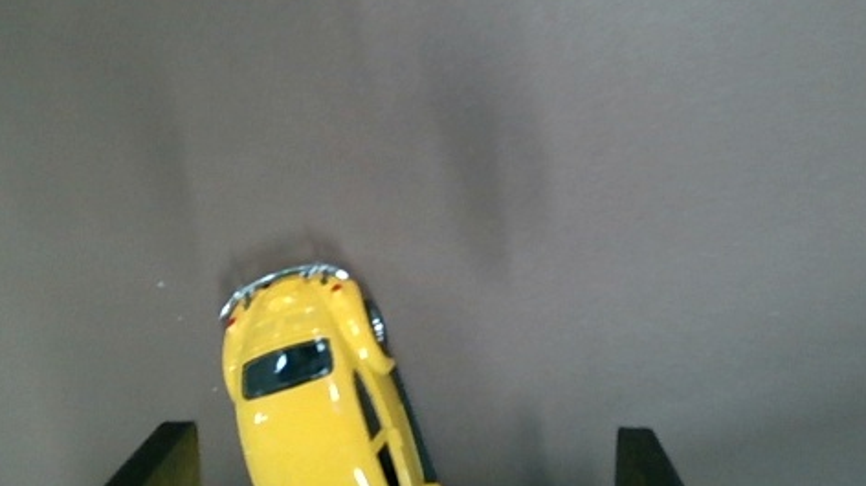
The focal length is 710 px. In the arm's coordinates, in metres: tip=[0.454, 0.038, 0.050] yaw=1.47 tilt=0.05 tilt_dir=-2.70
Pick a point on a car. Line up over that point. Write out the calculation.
Car: at (336, 457)
Where the gripper would land: (429, 361)
Error right in the picture ≈ -0.023 m
Error up in the picture ≈ -0.016 m
Picture right, in the arm's axes = (cos(yaw), sin(yaw)) = (cos(1.47), sin(1.47)) = (0.101, 0.995)
Picture up, in the arm's axes = (-sin(yaw), cos(yaw)) = (-0.995, 0.101)
Move = error right × picture right + error up × picture up = -0.023 × (0.101, 0.995) + (-0.016) × (-0.995, 0.101) = (0.014, -0.025) m
New position = tip + move = (0.454, 0.038) + (0.014, -0.025) = (0.468, 0.013) m
Length of the move = √(0.014² + (-0.025)²) = 0.029 m
Lined up already (within 0.02 m)? 0.029 ≥ 0.02, so no
